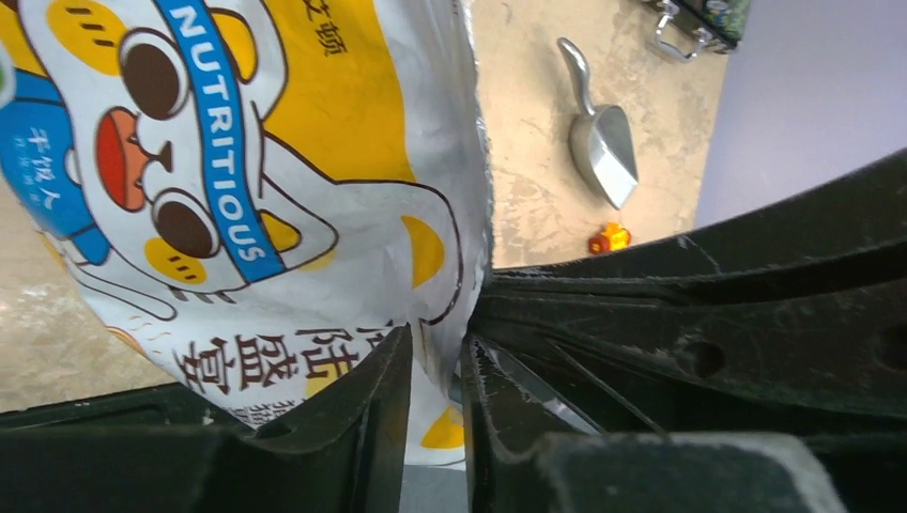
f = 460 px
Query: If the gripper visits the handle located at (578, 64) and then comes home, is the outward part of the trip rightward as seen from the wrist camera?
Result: Yes
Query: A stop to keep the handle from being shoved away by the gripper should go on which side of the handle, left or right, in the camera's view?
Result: Right
